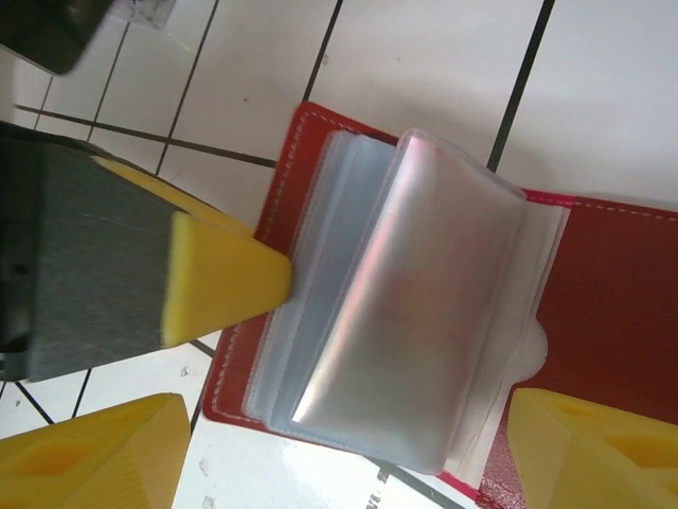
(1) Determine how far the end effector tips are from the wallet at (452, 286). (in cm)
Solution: about 4.9 cm
